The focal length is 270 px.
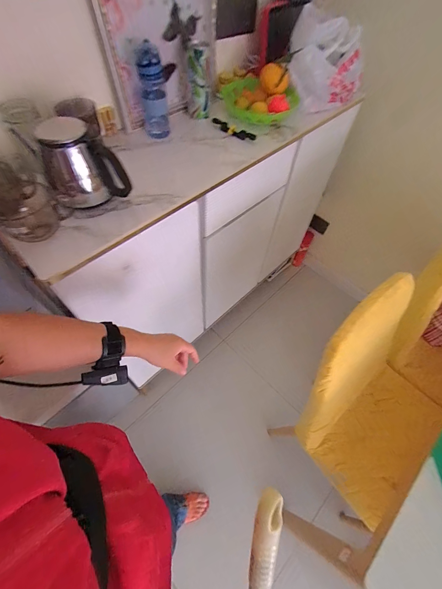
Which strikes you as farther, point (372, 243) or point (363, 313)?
point (372, 243)

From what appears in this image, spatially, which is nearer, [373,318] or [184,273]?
[373,318]

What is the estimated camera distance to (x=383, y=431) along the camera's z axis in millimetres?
855

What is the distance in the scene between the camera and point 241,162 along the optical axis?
0.725 m

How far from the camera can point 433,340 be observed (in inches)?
40.30

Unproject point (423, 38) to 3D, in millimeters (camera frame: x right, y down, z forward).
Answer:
(784, -993, 1045)

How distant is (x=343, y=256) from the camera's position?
5.509 ft

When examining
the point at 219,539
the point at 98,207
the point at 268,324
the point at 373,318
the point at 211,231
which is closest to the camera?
the point at 98,207

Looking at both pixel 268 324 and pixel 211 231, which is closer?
pixel 211 231

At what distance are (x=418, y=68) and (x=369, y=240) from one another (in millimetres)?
784

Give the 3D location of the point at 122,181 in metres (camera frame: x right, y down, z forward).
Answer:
(-0.205, -0.237, 0.563)

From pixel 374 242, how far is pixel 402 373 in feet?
3.005

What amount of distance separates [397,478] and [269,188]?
93.8 centimetres

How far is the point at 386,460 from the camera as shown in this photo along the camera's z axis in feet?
2.655

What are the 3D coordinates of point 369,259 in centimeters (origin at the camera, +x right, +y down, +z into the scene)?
(89.6, -21.4, 162.8)

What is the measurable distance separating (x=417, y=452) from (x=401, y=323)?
0.374 m

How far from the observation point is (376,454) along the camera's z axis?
32.61 inches

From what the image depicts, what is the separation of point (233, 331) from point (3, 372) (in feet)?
3.880

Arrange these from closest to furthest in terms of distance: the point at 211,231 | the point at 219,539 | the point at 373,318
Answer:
the point at 373,318
the point at 211,231
the point at 219,539

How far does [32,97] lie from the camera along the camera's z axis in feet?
2.082

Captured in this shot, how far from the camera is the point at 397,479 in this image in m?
0.768

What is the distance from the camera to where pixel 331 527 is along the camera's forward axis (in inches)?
41.42

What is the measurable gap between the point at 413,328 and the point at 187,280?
729mm
